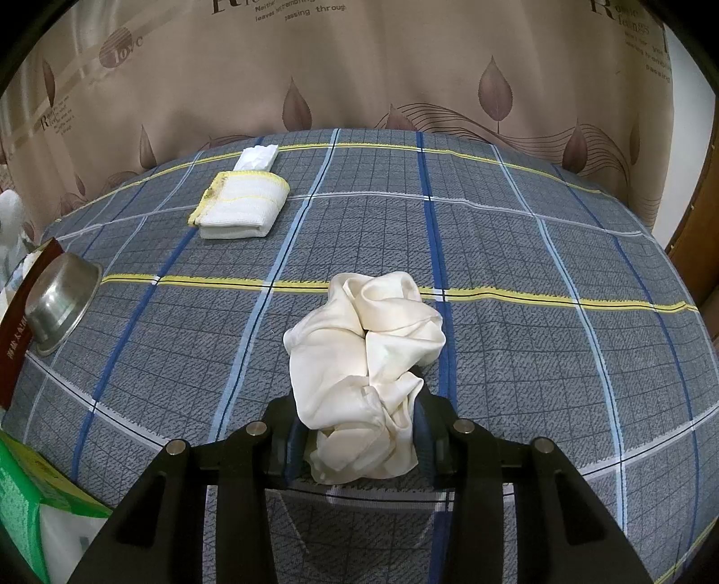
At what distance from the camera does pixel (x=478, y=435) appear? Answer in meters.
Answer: 0.069 m.
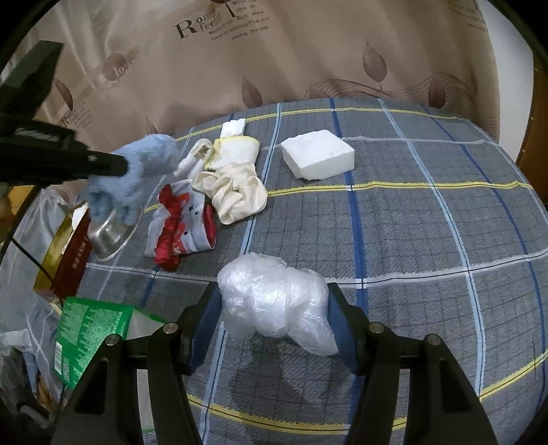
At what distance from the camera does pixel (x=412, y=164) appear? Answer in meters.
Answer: 0.214 m.
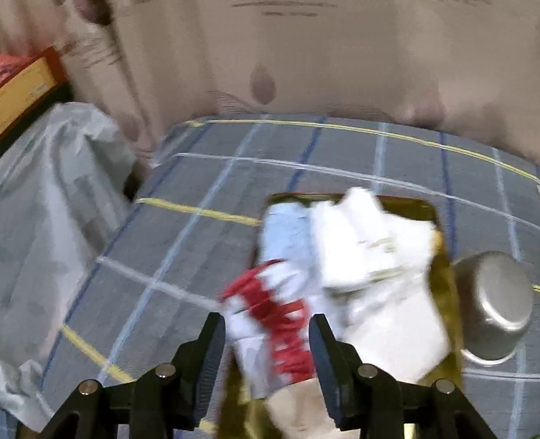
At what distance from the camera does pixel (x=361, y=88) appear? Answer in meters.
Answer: 0.378 m.
